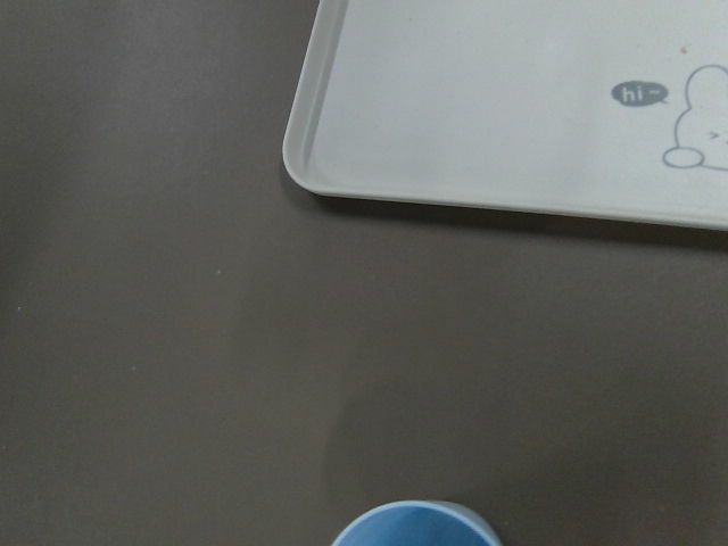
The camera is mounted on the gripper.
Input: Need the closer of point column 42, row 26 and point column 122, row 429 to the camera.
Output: point column 122, row 429
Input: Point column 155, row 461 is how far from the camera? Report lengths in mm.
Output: 310mm
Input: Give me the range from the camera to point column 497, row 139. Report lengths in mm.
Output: 307mm
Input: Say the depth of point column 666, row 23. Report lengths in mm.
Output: 299mm
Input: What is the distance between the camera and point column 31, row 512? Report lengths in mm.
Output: 323mm
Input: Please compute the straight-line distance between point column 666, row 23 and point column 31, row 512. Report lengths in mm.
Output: 478mm
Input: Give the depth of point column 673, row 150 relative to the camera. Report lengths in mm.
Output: 278mm
